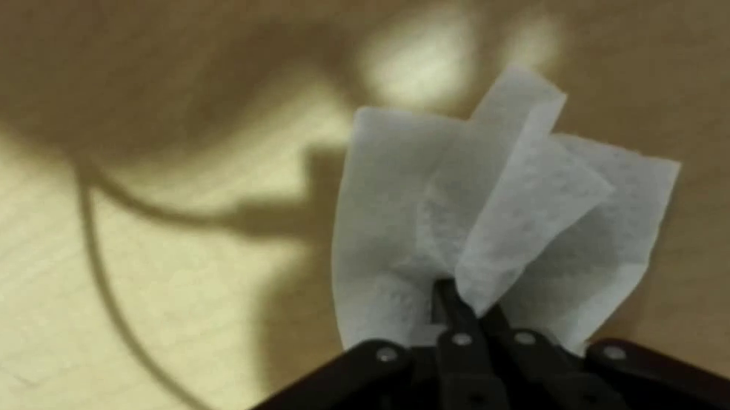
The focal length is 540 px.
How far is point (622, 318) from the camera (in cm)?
16.8
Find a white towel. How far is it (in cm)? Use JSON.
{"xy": [395, 214], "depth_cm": 17.0}
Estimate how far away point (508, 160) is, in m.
0.158
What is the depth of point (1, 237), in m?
0.203
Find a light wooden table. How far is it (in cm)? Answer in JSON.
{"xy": [134, 296], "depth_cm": 20.1}
